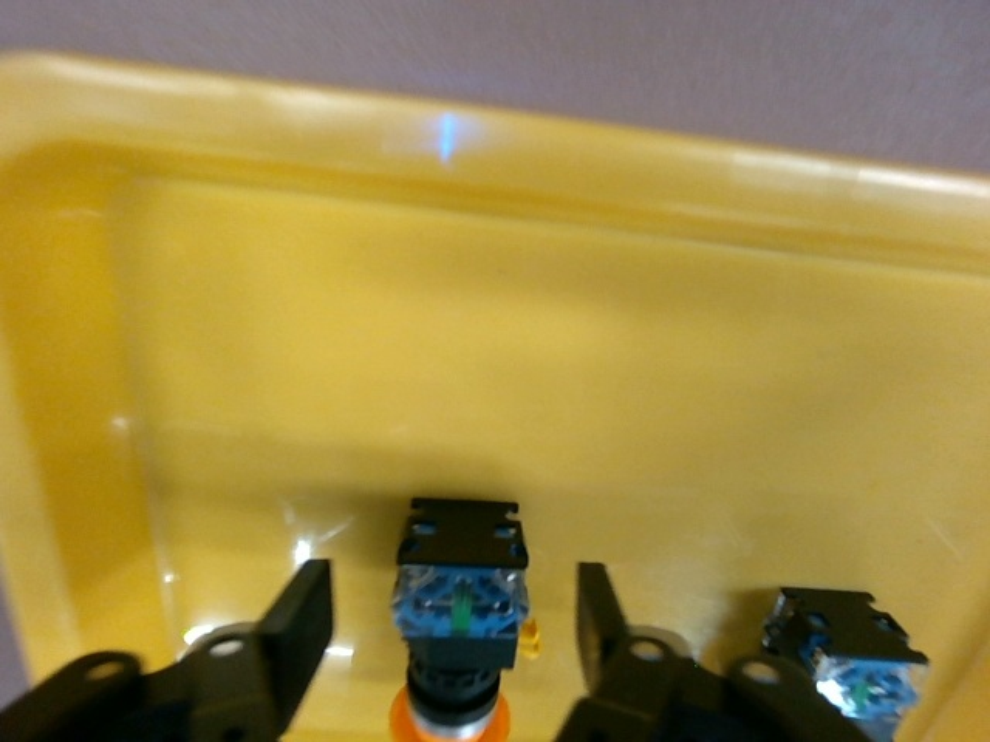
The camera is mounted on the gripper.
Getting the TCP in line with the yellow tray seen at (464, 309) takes 2 millimetres right and 77 millimetres up.
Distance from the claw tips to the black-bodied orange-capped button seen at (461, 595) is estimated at 5 millimetres.
